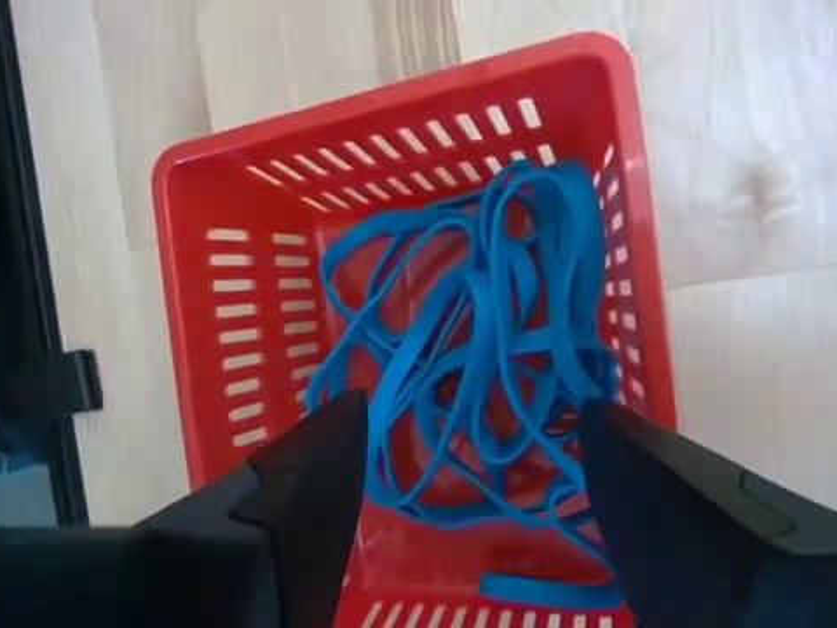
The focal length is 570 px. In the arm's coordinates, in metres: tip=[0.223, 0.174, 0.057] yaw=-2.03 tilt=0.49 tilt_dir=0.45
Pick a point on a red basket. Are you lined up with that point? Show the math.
Red basket: at (262, 189)
Where the gripper would land: (518, 388)
Offset right in the picture: about -0.069 m
Offset up in the picture: about 0.050 m
Picture right, in the arm's axes = (cos(yaw), sin(yaw)) = (cos(-2.03), sin(-2.03)) = (-0.443, -0.896)
Picture up, in the arm's axes = (-sin(yaw), cos(yaw)) = (0.896, -0.443)
Move = offset right * picture right + offset up * picture up = -0.069 * (-0.443, -0.896) + 0.050 * (0.896, -0.443) = (0.075, 0.040) m
Goal = tip + move = (0.223, 0.174) + (0.075, 0.040) = (0.298, 0.214) m
Length of the move = sqrt(0.075^2 + 0.040^2) = 0.085 m
Lined up (within 0.02 m)? 0.085 >= 0.02, so no
